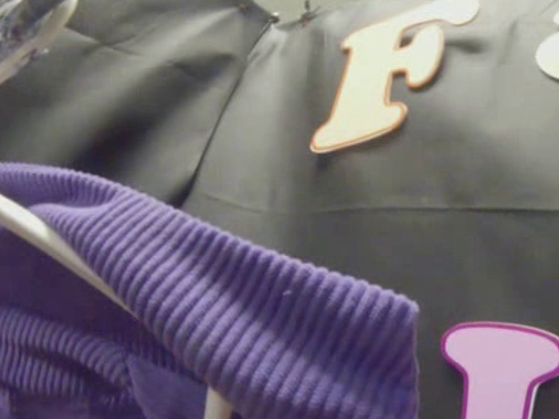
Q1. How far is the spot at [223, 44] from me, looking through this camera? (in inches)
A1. 34.5 inches

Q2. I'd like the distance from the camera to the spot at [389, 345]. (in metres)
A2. 0.099 metres

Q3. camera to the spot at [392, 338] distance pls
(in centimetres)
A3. 10.0 centimetres

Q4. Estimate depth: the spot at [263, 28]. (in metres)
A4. 0.988 metres

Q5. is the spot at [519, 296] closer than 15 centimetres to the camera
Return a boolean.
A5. false

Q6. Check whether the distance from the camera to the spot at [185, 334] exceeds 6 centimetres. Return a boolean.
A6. true

